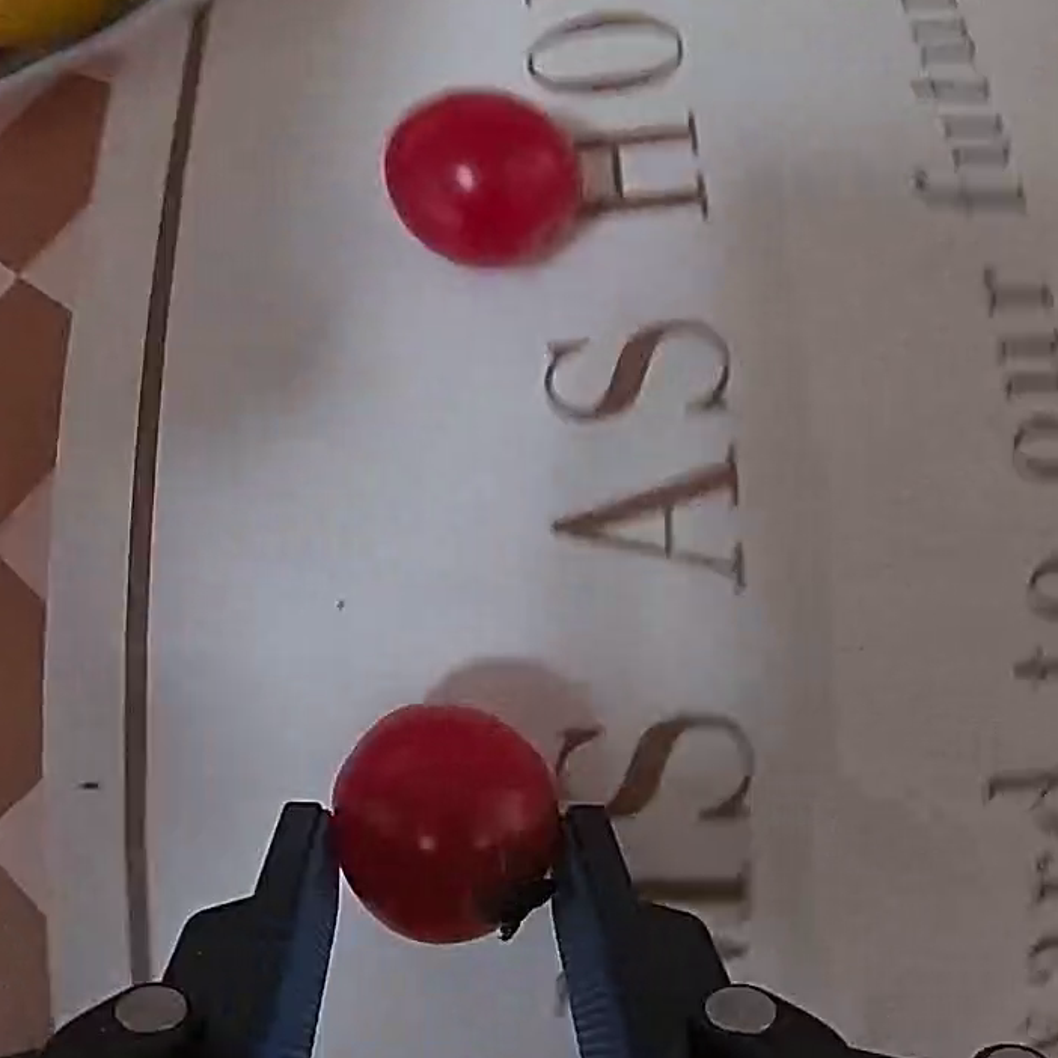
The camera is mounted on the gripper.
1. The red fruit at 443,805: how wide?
approx. 1.1 in
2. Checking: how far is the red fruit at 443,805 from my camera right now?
approx. 4.3 in
